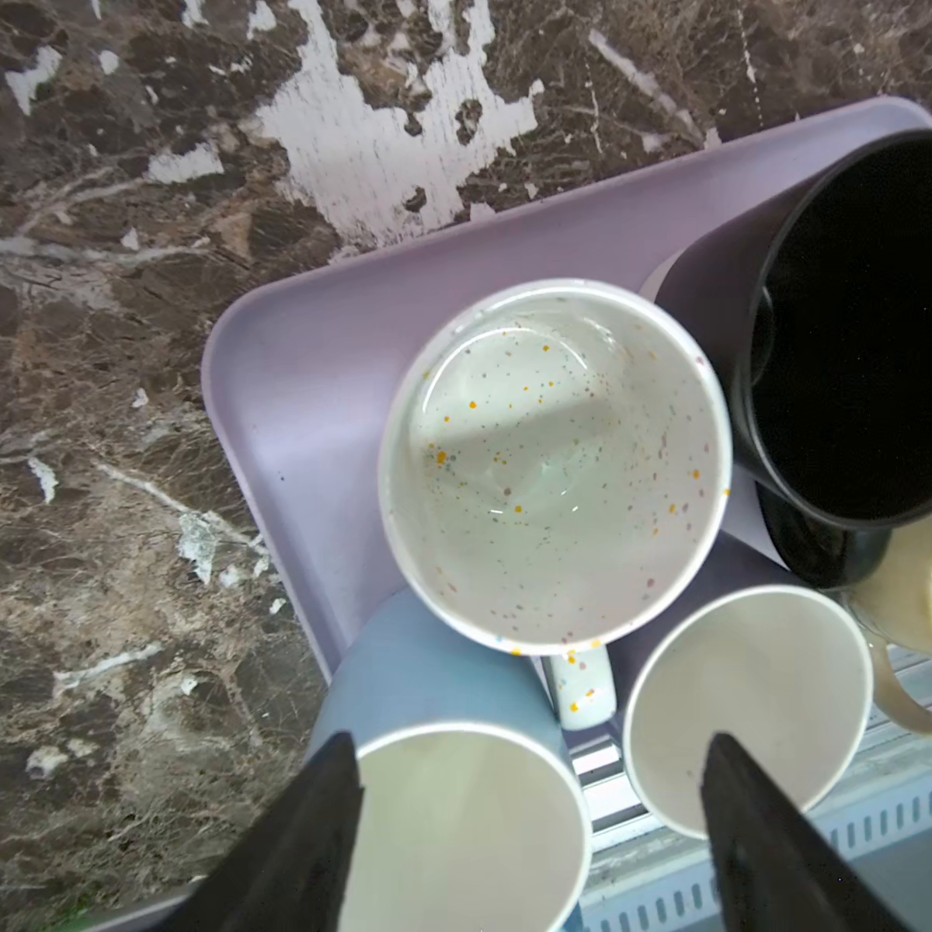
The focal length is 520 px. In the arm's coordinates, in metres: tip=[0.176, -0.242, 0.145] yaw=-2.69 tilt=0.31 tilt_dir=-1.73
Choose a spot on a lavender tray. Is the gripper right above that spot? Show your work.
Lavender tray: at (311, 347)
Going straight down, the gripper lands at: (492, 641)
Error right in the image ≈ -0.055 m
Error up in the image ≈ 0.069 m
Image right, in the arm's axes = (cos(yaw), sin(yaw)) = (cos(-2.69), sin(-2.69)) = (-0.900, -0.436)
Image up, in the arm's axes = (-sin(yaw), cos(yaw)) = (0.436, -0.900)
Move = error right · image right + error up · image up = -0.055 · (-0.900, -0.436) + 0.069 · (0.436, -0.900) = (0.080, -0.038) m
Goal = tip + move = (0.176, -0.242) + (0.080, -0.038) = (0.256, -0.280) m
Length of the move = √(0.080² + (-0.038)²) = 0.089 m
Lined up (within 0.02 m)? 0.089 ≥ 0.02, so no
